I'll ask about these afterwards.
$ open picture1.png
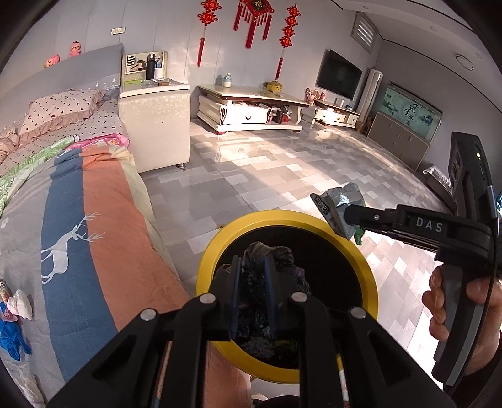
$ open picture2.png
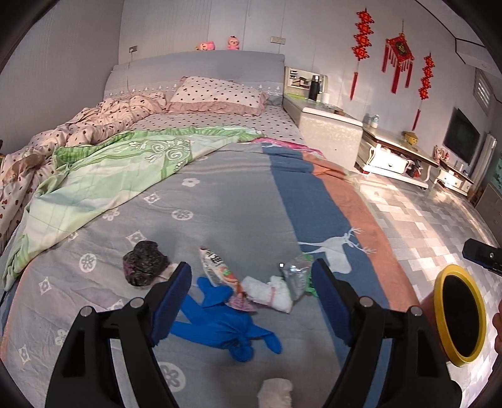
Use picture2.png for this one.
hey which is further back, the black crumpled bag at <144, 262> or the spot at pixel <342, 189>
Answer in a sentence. Of the black crumpled bag at <144, 262> and the spot at pixel <342, 189>, the camera is farther from the spot at pixel <342, 189>.
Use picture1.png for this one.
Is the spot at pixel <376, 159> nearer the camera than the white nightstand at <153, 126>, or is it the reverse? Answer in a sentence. Of the two, the spot at pixel <376, 159> and the white nightstand at <153, 126>, the one nearest the camera is the white nightstand at <153, 126>.
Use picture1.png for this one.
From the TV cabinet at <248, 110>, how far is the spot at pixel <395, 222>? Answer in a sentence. The estimated distance from the spot at pixel <395, 222> to the TV cabinet at <248, 110> is 2058 millimetres.
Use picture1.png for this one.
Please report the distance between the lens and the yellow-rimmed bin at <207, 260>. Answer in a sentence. The picture puts the yellow-rimmed bin at <207, 260> at a depth of 243 millimetres.
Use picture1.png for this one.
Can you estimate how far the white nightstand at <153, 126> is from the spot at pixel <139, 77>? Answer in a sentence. Measured in 3D, the distance from the spot at pixel <139, 77> to the white nightstand at <153, 126> is 886 millimetres.
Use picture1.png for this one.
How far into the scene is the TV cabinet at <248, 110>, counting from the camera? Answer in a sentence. Judging by eye, the TV cabinet at <248, 110> is 1843 millimetres from the camera.
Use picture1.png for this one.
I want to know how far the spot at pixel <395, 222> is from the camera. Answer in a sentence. Relative to the camera, the spot at pixel <395, 222> sits at a depth of 113 millimetres.
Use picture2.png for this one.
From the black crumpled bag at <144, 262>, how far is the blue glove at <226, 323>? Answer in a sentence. The direct distance between the black crumpled bag at <144, 262> and the blue glove at <226, 323> works out to 142 millimetres.
